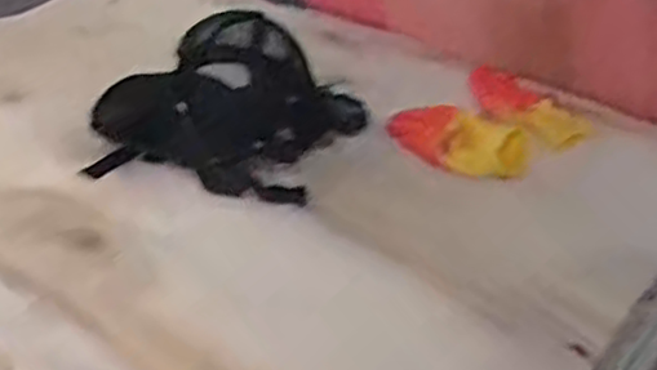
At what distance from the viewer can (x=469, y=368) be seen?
91.1 centimetres

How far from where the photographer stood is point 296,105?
1206 mm

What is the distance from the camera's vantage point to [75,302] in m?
0.949

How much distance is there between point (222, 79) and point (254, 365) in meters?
0.369

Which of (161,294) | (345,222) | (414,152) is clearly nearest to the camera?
(161,294)

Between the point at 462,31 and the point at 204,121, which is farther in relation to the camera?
the point at 462,31

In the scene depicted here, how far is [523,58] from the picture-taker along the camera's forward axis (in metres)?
1.458

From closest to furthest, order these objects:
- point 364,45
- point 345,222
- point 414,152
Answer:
point 345,222
point 414,152
point 364,45

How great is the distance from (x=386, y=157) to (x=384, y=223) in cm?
14.2

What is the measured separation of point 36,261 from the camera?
3.328ft

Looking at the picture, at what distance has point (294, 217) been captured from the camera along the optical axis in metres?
1.067

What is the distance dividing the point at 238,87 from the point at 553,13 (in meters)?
0.523

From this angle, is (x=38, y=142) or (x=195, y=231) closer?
(x=195, y=231)

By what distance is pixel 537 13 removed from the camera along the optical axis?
1288 mm

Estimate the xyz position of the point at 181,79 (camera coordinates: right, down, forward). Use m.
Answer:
(-0.186, -0.134, 1.087)

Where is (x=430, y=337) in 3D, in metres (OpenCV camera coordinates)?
(0.117, 0.175, 0.947)

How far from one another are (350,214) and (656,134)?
18.56 inches

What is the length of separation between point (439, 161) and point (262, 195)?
0.251 m

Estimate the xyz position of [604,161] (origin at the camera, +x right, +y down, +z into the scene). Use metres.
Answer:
(0.405, -0.035, 1.200)

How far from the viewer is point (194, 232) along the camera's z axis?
1037 millimetres

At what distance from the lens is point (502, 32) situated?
140.3cm

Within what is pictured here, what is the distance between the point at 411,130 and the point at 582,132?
0.270m

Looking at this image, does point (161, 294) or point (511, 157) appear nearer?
point (161, 294)
